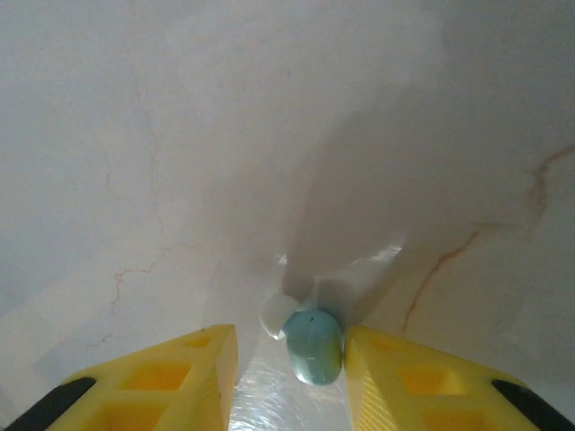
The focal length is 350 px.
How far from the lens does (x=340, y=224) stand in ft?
0.265

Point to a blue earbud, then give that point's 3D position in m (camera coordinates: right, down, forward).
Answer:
[314,347], at (0.007, 0.034, 0.090)

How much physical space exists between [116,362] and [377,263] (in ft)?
0.195

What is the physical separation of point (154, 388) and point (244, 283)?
0.040m

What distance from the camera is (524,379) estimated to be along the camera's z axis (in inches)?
3.13

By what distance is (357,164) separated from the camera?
72mm

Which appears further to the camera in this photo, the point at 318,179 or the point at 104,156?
the point at 104,156

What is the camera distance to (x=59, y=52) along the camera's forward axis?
9.3 centimetres

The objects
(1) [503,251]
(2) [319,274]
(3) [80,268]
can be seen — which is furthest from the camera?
(3) [80,268]

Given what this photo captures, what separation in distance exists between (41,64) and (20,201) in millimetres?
71

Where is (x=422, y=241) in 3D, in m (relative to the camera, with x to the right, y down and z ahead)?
(0.029, 0.006, 0.074)

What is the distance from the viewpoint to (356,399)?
0.268ft

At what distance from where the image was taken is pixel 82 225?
13.1 centimetres

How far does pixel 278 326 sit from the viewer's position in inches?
3.88

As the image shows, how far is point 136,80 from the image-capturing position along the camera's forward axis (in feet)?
0.283

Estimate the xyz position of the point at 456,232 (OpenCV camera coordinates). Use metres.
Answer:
(0.034, 0.004, 0.070)

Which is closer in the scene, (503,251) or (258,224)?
(503,251)
